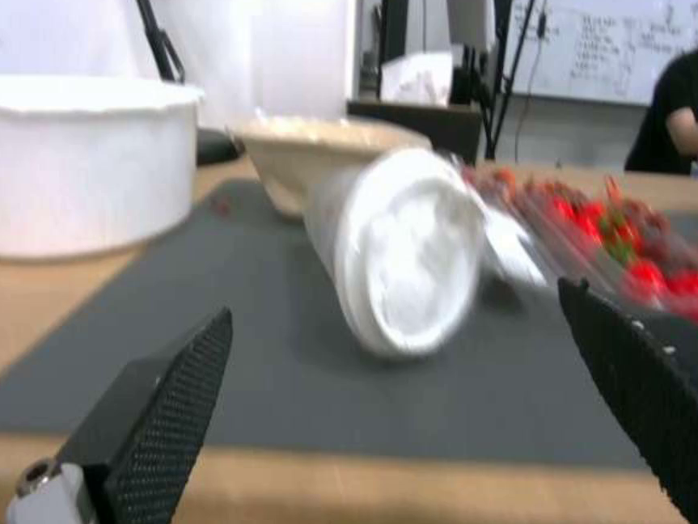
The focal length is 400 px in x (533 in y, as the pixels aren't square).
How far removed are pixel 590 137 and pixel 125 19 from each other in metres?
2.854

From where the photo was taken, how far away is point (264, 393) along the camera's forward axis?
7.91 inches

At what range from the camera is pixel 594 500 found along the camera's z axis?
0.507ft

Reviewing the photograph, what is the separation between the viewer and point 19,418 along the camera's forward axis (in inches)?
7.10

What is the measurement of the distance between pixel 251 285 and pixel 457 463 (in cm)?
18.3

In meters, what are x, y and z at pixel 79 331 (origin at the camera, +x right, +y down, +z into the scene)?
(-0.162, 0.032, 0.237)

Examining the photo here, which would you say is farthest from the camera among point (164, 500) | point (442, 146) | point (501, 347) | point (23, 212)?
point (442, 146)

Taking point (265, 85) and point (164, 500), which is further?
point (265, 85)

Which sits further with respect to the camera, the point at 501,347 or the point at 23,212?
the point at 23,212

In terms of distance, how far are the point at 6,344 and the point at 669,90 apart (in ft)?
7.382

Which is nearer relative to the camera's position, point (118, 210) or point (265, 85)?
point (118, 210)

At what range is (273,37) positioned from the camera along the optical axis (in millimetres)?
708

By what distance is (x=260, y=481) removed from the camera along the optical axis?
159 mm

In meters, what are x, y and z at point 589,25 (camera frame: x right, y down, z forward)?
(1.453, -1.074, 2.329)

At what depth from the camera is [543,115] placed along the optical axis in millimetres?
2629

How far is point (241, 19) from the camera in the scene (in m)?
0.710

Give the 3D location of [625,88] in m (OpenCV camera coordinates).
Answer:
(1.742, -0.820, 2.413)

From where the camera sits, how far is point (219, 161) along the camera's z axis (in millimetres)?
609

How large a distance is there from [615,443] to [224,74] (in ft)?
2.424

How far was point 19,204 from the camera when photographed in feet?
0.949

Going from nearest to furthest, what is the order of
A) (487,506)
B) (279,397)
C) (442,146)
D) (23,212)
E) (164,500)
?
1. (164,500)
2. (487,506)
3. (279,397)
4. (23,212)
5. (442,146)

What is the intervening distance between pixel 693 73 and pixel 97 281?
222.5 cm

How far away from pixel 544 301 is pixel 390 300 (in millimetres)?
156
